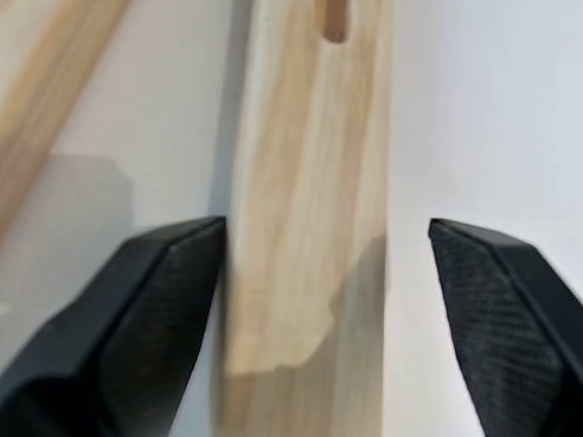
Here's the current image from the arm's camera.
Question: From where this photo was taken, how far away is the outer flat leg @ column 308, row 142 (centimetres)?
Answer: around 9.5 cm

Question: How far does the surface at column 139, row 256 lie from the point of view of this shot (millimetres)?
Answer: around 70 mm

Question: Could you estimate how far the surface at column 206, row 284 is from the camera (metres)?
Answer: around 0.088 m

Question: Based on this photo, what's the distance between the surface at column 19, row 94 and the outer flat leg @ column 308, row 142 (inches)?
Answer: around 2.6 in

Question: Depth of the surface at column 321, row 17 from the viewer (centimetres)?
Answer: around 10.6 cm

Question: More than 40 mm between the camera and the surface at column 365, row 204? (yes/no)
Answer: yes

